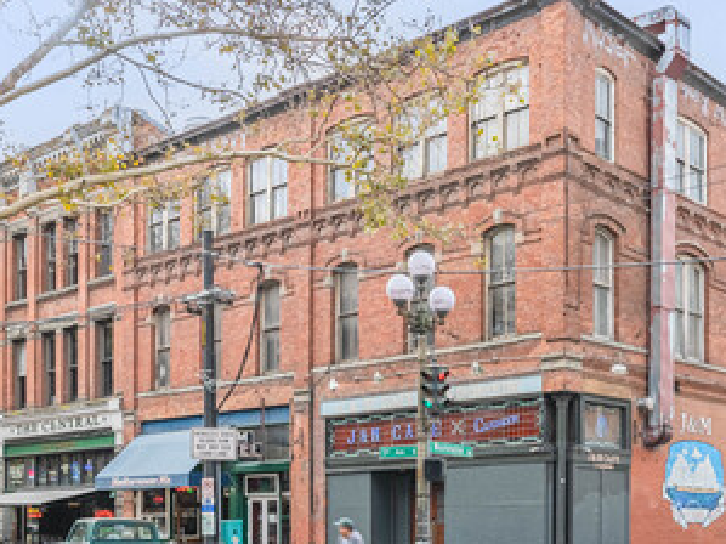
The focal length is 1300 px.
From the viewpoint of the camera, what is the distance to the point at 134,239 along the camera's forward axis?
38.5 m

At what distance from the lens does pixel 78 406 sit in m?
40.2

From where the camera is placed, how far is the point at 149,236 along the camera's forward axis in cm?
3829

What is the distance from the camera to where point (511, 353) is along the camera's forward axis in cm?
2708

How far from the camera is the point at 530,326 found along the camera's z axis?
87.6ft

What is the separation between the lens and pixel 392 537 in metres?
30.3

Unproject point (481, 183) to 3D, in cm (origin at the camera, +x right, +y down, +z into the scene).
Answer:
(259, -193, 2814)

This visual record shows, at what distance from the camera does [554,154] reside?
26468 millimetres

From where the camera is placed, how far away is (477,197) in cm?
2824

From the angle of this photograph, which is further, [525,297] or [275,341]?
[275,341]

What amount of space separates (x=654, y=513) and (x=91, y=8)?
16.7 metres

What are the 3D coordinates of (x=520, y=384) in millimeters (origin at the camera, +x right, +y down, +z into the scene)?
(3260, 2339, 26627)

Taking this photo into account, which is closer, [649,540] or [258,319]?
[649,540]

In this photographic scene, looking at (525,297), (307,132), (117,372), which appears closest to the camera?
(525,297)

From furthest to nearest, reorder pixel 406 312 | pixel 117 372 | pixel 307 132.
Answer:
1. pixel 117 372
2. pixel 307 132
3. pixel 406 312

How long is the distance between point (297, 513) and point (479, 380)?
22.9 feet

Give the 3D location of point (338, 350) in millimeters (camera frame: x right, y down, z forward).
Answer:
(-562, 1903, 31535)

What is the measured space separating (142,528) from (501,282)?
29.3 ft

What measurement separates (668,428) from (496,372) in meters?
4.28

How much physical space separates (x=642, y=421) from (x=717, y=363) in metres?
4.21

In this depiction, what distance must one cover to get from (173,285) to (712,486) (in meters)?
15.9

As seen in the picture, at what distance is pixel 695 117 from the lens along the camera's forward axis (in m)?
31.1

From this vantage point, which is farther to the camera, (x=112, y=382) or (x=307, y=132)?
(x=112, y=382)
